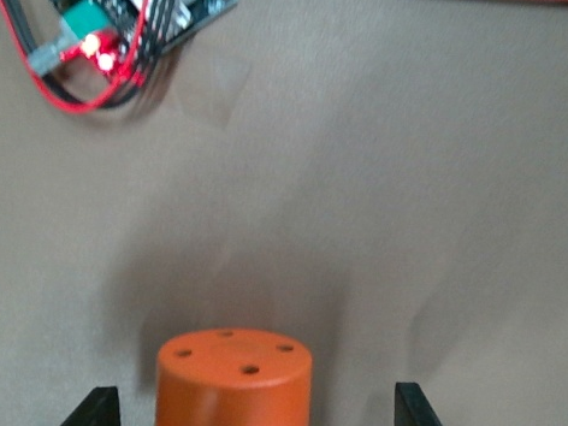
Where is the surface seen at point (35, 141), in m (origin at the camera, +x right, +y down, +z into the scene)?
(-0.081, -0.023, 0.152)

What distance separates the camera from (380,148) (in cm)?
15.5

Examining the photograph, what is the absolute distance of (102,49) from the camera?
0.463 ft

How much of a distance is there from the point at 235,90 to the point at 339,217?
0.054 m

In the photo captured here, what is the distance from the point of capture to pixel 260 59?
152 mm

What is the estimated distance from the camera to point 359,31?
152mm

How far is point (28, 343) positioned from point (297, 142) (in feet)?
0.370

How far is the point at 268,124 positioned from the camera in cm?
15.3

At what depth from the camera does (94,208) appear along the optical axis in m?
0.154

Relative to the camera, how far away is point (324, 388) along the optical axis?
0.525 feet

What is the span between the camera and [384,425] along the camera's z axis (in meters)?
0.161

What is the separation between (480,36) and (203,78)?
9.2 cm

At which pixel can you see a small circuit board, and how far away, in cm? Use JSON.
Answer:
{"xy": [134, 5], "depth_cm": 14.2}

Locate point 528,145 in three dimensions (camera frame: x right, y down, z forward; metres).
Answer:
(0.082, -0.023, 0.156)

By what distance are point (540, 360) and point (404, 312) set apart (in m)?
0.052
